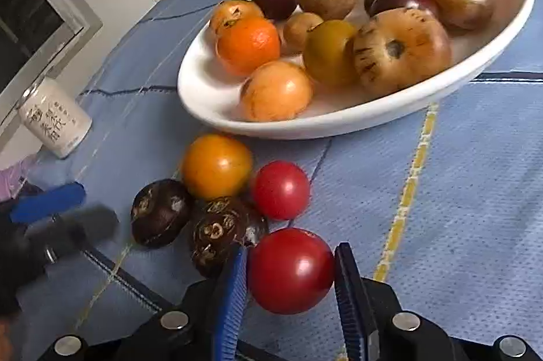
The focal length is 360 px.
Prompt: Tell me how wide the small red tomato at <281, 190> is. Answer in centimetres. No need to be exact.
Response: 3 centimetres.

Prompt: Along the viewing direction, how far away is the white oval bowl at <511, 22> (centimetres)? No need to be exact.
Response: 13 centimetres.

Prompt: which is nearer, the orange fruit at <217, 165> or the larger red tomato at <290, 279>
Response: The larger red tomato.

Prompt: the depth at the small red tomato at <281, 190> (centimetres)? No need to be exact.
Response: 16 centimetres.

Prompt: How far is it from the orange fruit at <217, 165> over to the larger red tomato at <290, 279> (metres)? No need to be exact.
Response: 0.08 metres.

